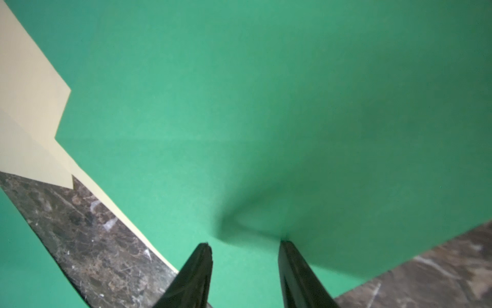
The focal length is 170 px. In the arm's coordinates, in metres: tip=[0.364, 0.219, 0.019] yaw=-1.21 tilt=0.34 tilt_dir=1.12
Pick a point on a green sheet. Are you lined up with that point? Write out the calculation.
Green sheet: pixel (257, 123)
Spot straight below the gripper: (248, 242)
Gap right in the picture ≈ 0.004 m
Gap up in the picture ≈ 0.065 m
Picture right, in the arm's axes = (cos(yaw), sin(yaw)) = (cos(-1.21), sin(-1.21)) = (0.353, -0.936)
Picture up, in the arm's axes = (-sin(yaw), cos(yaw)) = (0.936, 0.353)
Move = gap right · picture right + gap up · picture up = 0.004 · (0.353, -0.936) + 0.065 · (0.936, 0.353) = (0.062, 0.019) m
Target = tip + move = (0.364, 0.219) + (0.062, 0.019) = (0.426, 0.238) m
Distance to move = √(0.062² + 0.019²) = 0.065 m
Lined up (within 0.02 m)? 0.065 ≥ 0.02, so no
